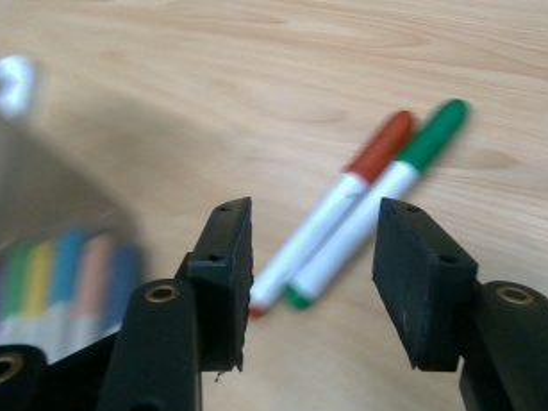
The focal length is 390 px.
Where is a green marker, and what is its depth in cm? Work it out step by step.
Position in the image: (427, 143)
Endpoints: (291, 304), (462, 102)
Apparent span = sqrt((462 - 291)**2 + (304 - 102)**2) = 265 px
True span ~ 13.3 cm
Depth = focal length * true span / apparent span = 390 * 13.3 / 265 = 19.6 cm
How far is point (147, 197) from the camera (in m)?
0.252
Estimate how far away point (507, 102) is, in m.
0.203
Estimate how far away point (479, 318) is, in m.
0.065
